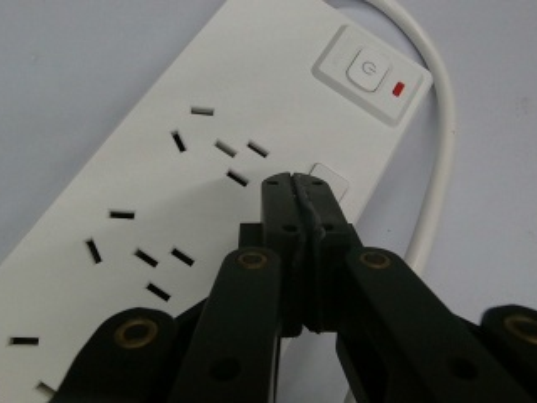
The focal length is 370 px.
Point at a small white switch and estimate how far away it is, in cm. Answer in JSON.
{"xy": [370, 68], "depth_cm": 13.8}
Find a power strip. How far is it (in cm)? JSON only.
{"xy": [286, 94], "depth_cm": 13.3}
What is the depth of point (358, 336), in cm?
7.1
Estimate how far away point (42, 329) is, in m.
0.10
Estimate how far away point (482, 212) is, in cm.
16.1
